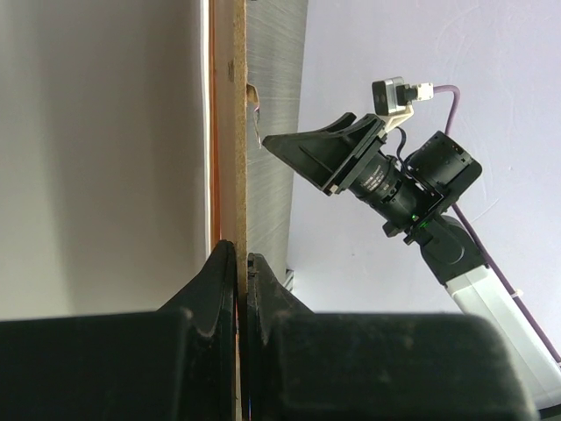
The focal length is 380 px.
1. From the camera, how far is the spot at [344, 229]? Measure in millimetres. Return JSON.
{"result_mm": 820}
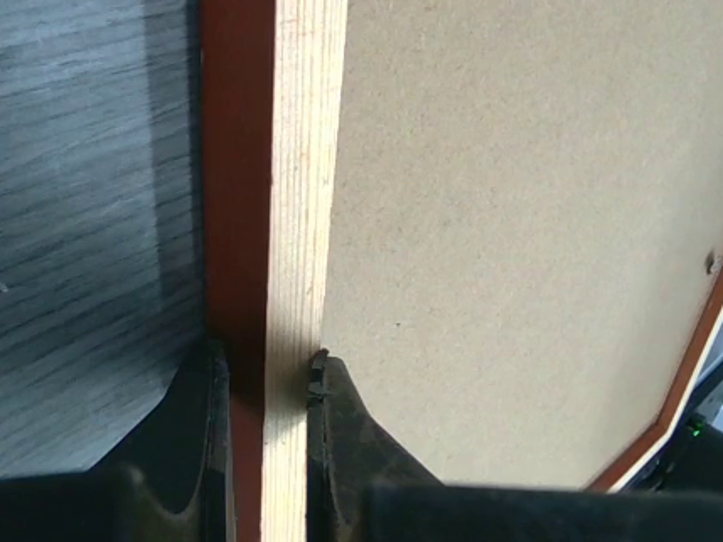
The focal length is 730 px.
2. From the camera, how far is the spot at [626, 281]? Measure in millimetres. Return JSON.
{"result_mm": 311}
